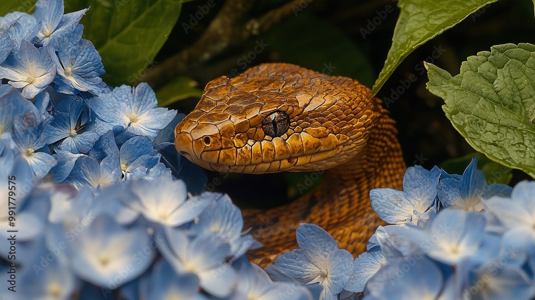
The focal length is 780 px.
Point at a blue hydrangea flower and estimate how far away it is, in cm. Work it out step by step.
Position in the image: (109, 253)
Endpoints: (67, 254), (153, 250)
Span in pixels = √((153 − 67)² + (254 − 250)²) = 86 px
Physical span ≈ 2.3 cm
Depth = focal length × physical span ÷ span in pixels = 780 × 2.3 ÷ 86 = 20.9 cm
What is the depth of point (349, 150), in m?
0.298
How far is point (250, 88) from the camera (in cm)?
29.6
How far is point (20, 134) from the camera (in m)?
0.240
